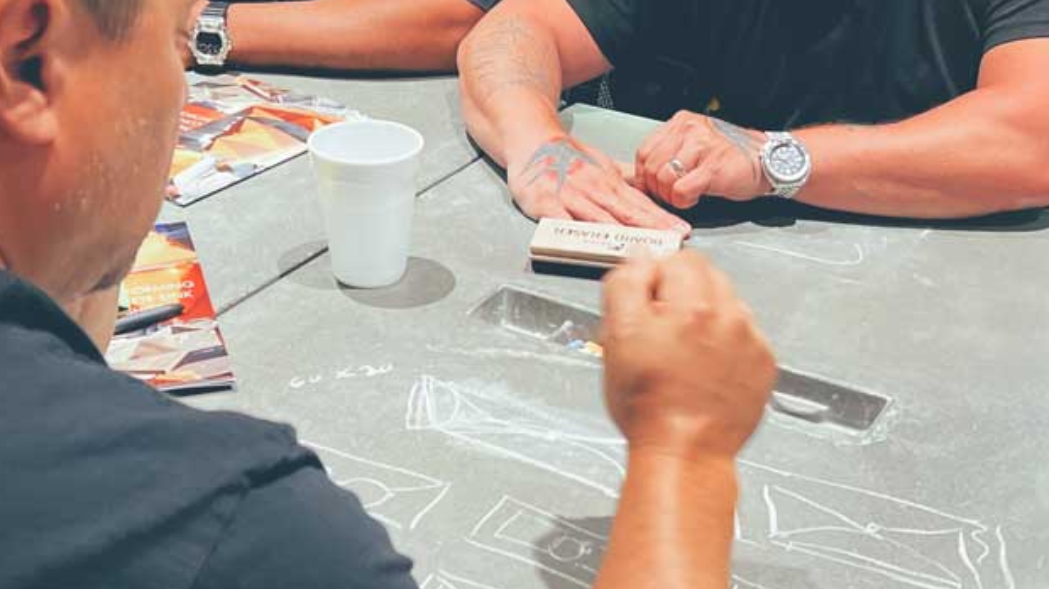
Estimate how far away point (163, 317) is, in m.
1.27
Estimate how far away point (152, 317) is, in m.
1.29
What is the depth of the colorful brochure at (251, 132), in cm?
173.5
